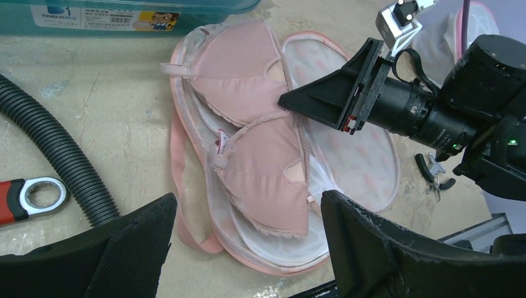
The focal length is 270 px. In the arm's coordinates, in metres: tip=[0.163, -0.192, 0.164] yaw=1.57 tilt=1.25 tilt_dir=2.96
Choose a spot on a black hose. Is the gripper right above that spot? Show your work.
Black hose: pixel (56, 156)
Going straight down, the gripper lands at: (188, 222)
Error right in the picture: about -0.120 m
Error up in the picture: about 0.046 m
Picture right, in the arm's axes = (cos(yaw), sin(yaw)) = (cos(1.57), sin(1.57)) = (0.001, 1.000)
Picture up, in the arm's axes = (-sin(yaw), cos(yaw)) = (-1.000, 0.001)
Move = error right * picture right + error up * picture up = -0.120 * (0.001, 1.000) + 0.046 * (-1.000, 0.001) = (-0.046, -0.120) m
New position = tip + move = (0.163, -0.192) + (-0.046, -0.120) = (0.117, -0.312) m
Length of the move = sqrt((-0.046)^2 + (-0.120)^2) = 0.129 m
Lined up (within 0.02 m)? 0.129 >= 0.02, so no
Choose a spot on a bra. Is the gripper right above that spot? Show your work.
Bra: pixel (248, 118)
Going straight down, the gripper lands at: (188, 222)
Error right in the picture: about 0.047 m
Error up in the picture: about 0.114 m
Picture right, in the arm's axes = (cos(yaw), sin(yaw)) = (cos(1.57), sin(1.57)) = (0.001, 1.000)
Picture up, in the arm's axes = (-sin(yaw), cos(yaw)) = (-1.000, 0.001)
Move = error right * picture right + error up * picture up = 0.047 * (0.001, 1.000) + 0.114 * (-1.000, 0.001) = (-0.114, 0.047) m
New position = tip + move = (0.163, -0.192) + (-0.114, 0.047) = (0.049, -0.145) m
Length of the move = sqrt((-0.114)^2 + 0.047^2) = 0.123 m
Lined up (within 0.02 m)? 0.123 >= 0.02, so no
